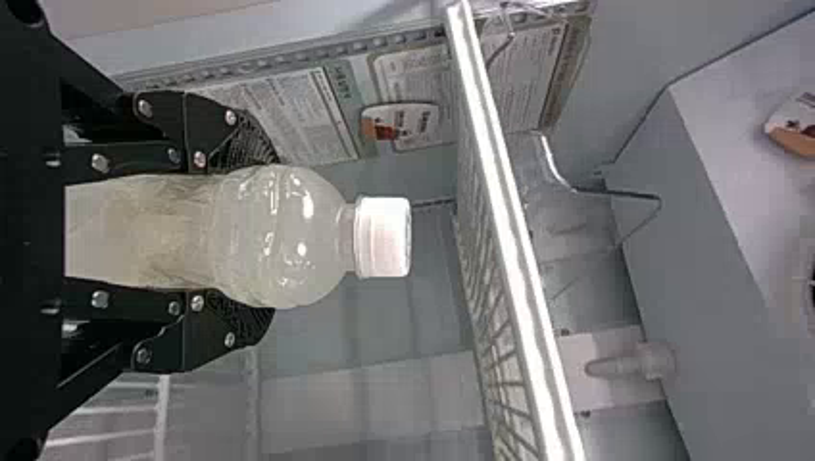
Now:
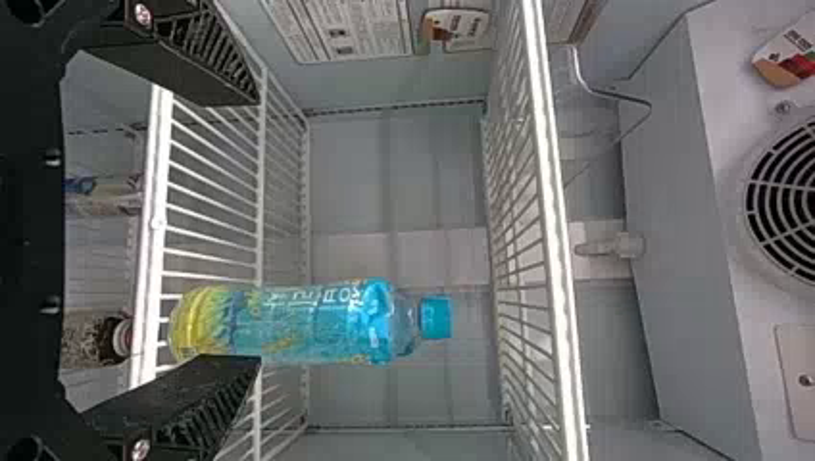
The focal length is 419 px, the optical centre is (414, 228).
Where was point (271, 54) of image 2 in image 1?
hidden
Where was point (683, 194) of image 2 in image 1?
[714, 297]
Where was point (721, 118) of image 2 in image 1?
[744, 200]
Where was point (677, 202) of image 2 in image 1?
[708, 307]
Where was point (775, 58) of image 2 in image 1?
[795, 126]
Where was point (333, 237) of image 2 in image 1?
[286, 379]
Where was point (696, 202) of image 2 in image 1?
[737, 309]
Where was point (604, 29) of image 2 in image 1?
[577, 111]
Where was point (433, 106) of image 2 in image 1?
hidden
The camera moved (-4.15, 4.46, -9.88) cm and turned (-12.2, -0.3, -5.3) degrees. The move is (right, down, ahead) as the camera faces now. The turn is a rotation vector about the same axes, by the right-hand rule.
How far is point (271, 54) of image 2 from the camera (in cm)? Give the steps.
In image 1: hidden, so can't triangulate
Estimated depth ≈ 49.2 cm
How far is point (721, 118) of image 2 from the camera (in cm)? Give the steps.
In image 1: (744, 200)
Lens distortion: small
With the camera's turn undone = (744, 200) rotated by (12.2, 0.3, 5.3) degrees = (763, 140)
Shift in x = 763 - 721 = 42 px
Pixels from centre = 763 - 414 = 349 px
Depth = (focal length · move right - pixels from centre · move ahead) / shift = (419 · (-4.15) - 349 · (-9.88)) / 42 = (-1738.85 - (-3448.12)) / 42 = 1709.27 / 42 = 40.7 cm
